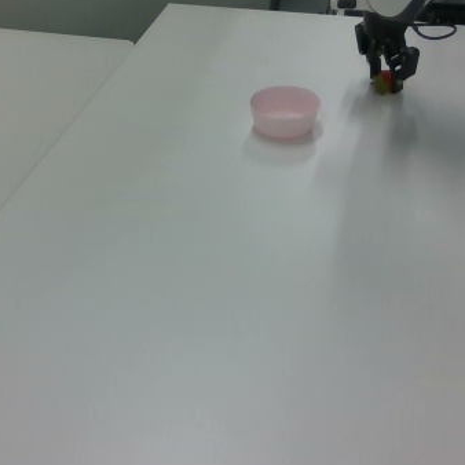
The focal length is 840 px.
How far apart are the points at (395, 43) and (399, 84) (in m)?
0.090
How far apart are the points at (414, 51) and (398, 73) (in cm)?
6.1
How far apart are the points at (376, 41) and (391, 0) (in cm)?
24.9
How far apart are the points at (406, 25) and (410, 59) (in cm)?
5.8
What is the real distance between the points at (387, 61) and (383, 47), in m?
0.028
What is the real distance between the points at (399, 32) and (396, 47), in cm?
2.7
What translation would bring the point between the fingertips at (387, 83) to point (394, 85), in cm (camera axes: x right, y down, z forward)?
0.0, 1.2, -3.8
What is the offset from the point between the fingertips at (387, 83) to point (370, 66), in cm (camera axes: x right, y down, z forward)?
-3.0, -3.0, -0.1
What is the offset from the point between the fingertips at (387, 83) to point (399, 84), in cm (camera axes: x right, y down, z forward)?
0.8, 1.0, -4.4
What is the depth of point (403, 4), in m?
1.221
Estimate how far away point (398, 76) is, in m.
1.475
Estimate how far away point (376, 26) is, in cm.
141.2
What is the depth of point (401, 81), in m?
1.487
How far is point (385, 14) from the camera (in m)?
1.251
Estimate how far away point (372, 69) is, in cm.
153.6
